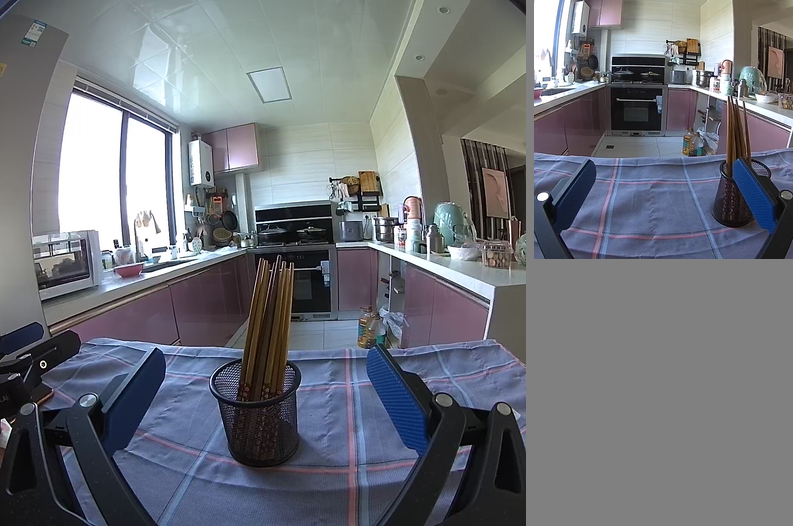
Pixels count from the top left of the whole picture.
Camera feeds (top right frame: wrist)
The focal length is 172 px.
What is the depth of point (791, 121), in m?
0.67
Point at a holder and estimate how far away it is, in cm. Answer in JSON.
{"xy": [732, 207], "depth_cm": 22.9}
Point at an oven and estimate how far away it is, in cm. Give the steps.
Location: (637, 109)
Edges: (607, 109), (666, 109)
Apparent size = 666 − 607 = 59 px
Actual size ≈ 87.8 cm
Distance = focal length × actual size ÷ apparent size = 172 × 87.8 ÷ 59 = 256.0 cm
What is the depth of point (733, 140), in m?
0.28
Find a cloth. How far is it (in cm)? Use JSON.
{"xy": [649, 210], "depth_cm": 27.3}
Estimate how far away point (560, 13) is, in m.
1.80
